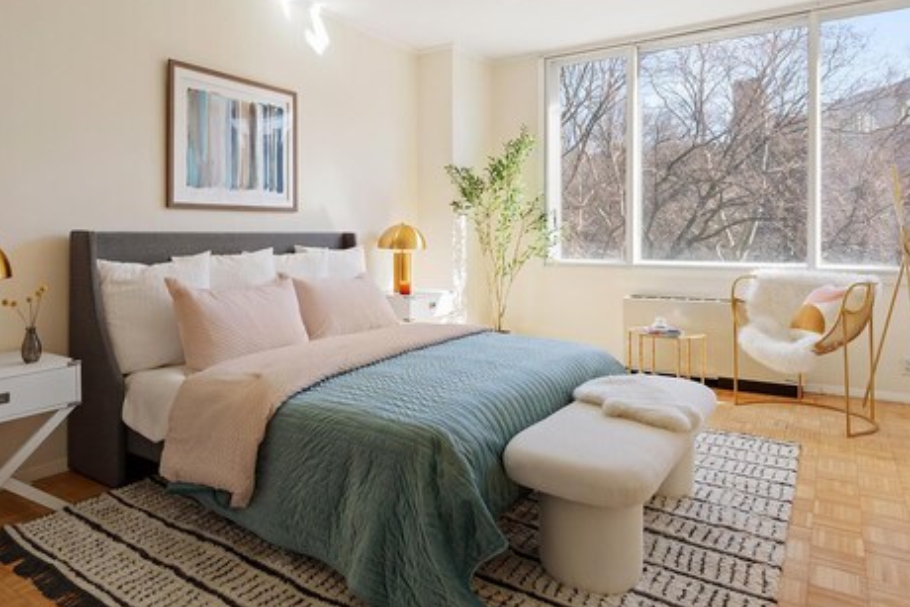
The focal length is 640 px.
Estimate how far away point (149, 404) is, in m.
2.689
